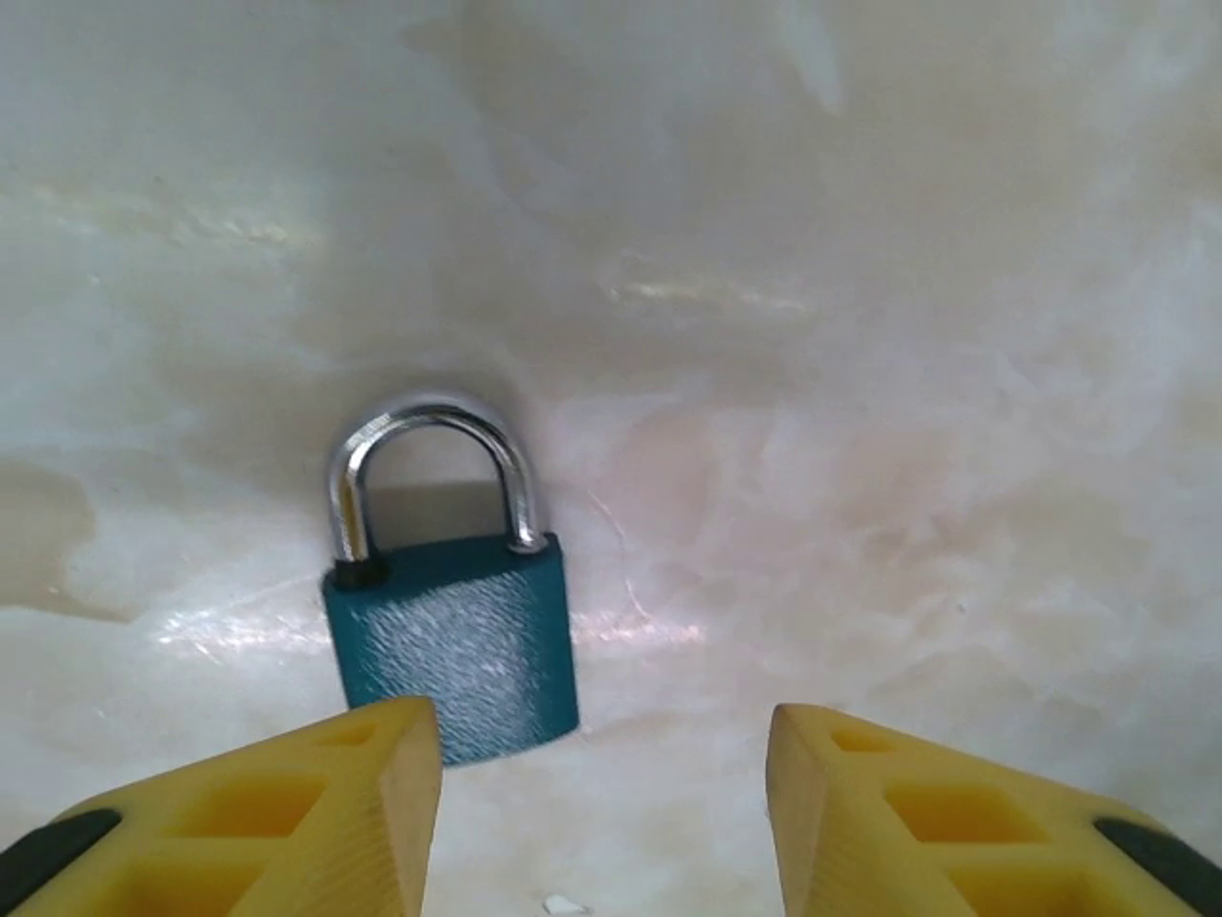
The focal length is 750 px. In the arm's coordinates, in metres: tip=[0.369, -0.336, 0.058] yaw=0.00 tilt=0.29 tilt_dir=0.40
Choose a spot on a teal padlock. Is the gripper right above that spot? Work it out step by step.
Teal padlock: pixel (453, 652)
Where the gripper would land: (556, 620)
Error right in the picture ≈ -0.017 m
Error up in the picture ≈ -0.003 m
Picture right, in the arm's axes = (cos(yaw), sin(yaw)) = (cos(0.00), sin(0.00)) = (1.000, 0.000)
Picture up, in the arm's axes = (-sin(yaw), cos(yaw)) = (0.000, 1.000)
Move = error right × picture right + error up × picture up = -0.017 × (1.000, 0.000) + (-0.003) × (0.000, 1.000) = (-0.017, -0.003) m
Goal = tip + move = (0.369, -0.336) + (-0.017, -0.003) = (0.352, -0.339) m
Length of the move = √((-0.017)² + (-0.003)²) = 0.017 m
Lined up (within 0.02 m)? 0.017 < 0.02, so yes
